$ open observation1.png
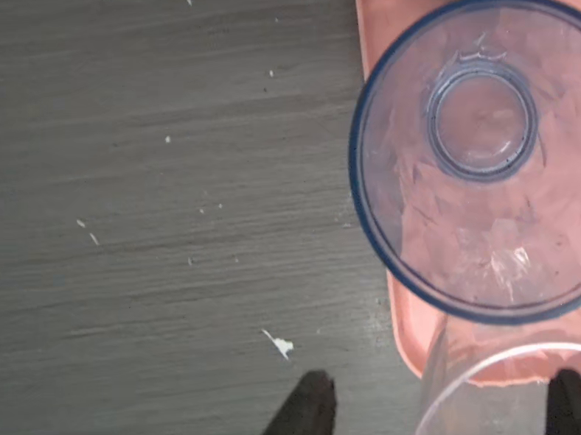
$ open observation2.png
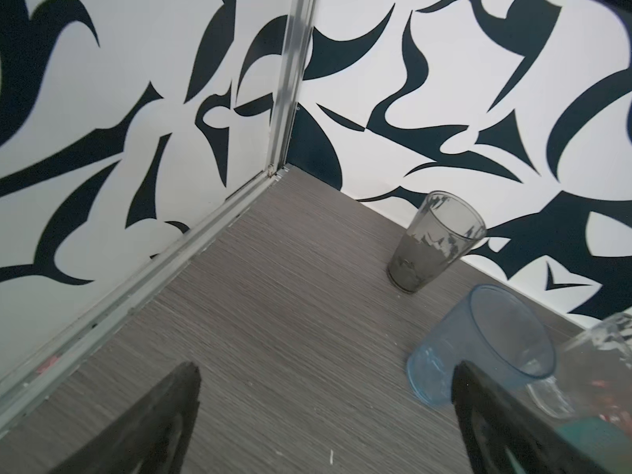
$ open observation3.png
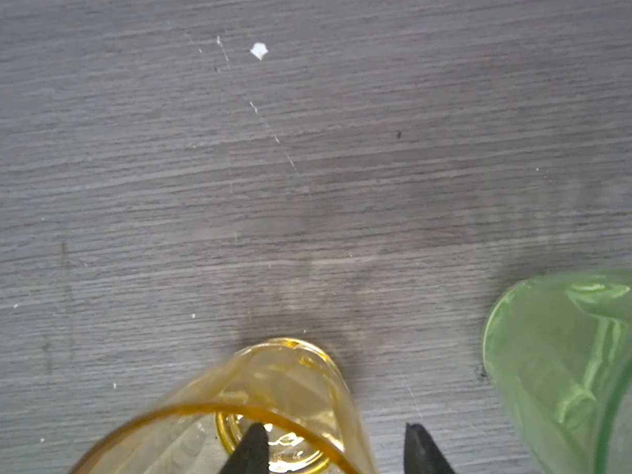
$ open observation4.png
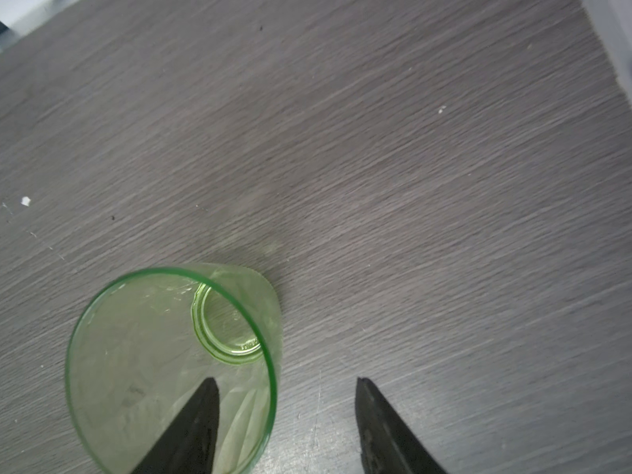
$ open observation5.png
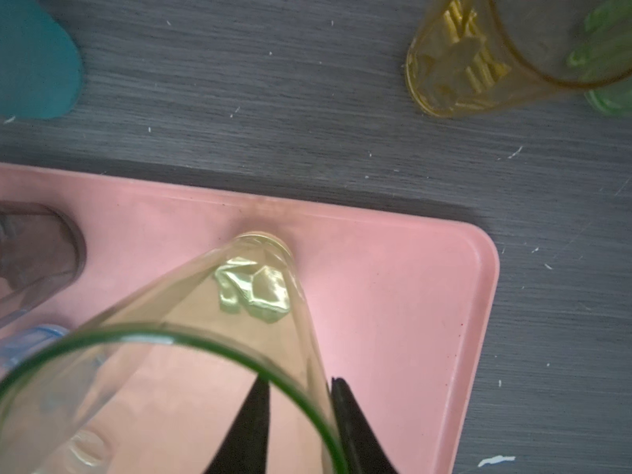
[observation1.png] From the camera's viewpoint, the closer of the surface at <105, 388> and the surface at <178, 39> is the surface at <178, 39>.
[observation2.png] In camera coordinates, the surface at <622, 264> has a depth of 43 centimetres.
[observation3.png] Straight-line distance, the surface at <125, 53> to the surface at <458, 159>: 17 centimetres.
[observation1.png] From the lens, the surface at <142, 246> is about 33 centimetres away.
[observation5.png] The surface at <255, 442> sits 7 centimetres from the camera.
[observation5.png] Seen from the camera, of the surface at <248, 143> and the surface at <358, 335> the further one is the surface at <358, 335>.
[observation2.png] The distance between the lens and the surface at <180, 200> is 39 centimetres.
